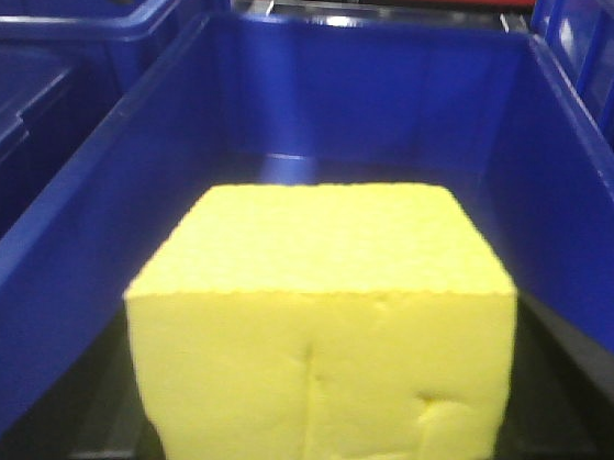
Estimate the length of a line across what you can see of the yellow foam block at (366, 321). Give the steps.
True span ≈ 5.5 cm
Opposite edges: (127, 321), (515, 321)
Span in pixels = 515 - 127 = 388 px
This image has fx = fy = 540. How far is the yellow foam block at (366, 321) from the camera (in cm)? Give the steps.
Distance = focal length · true span / span in pixels = 540 · 5.5 / 388 = 7.7 cm
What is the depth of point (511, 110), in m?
0.561
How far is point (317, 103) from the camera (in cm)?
61.6
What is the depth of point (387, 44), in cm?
57.3
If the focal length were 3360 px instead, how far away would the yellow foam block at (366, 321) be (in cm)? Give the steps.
Distance = focal length · true span / span in pixels = 3360 · 5.5 / 388 = 47.6 cm
